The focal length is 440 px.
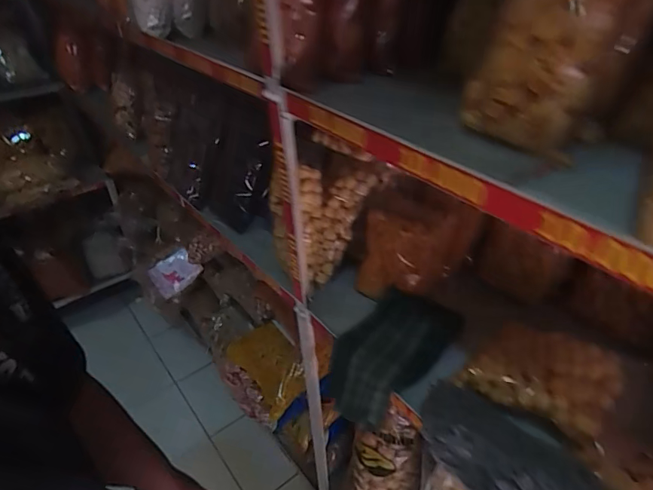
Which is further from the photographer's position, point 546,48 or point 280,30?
point 280,30

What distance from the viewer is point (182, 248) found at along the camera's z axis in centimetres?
134.7

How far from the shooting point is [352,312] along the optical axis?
2.343 ft

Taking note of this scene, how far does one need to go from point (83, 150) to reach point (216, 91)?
0.96 meters

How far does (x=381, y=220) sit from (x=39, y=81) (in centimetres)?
157.3

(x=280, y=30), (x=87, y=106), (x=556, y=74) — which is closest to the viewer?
(x=556, y=74)

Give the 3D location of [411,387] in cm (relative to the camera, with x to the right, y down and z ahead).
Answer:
(11.5, 19.1, 59.0)

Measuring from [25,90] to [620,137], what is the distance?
6.217 feet

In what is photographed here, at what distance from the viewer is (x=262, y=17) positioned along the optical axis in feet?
1.53

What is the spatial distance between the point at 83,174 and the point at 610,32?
5.753 ft

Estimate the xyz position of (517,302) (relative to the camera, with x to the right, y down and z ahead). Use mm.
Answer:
(323, 98, 725)

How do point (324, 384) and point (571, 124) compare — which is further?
point (324, 384)

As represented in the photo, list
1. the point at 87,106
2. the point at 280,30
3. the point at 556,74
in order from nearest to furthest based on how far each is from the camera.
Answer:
the point at 556,74 < the point at 280,30 < the point at 87,106

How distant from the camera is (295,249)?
2.142 feet

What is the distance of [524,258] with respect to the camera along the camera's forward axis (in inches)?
27.09

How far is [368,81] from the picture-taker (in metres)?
0.56

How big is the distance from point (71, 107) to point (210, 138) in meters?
0.98

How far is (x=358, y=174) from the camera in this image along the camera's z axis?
29.04 inches

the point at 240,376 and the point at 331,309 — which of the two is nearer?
the point at 331,309

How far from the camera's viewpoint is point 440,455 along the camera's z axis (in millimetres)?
498

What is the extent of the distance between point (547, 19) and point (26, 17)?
71.09 inches

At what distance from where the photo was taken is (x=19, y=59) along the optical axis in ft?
5.49

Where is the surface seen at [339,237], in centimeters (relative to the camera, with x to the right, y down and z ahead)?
(2.3, -1.3, 74.8)
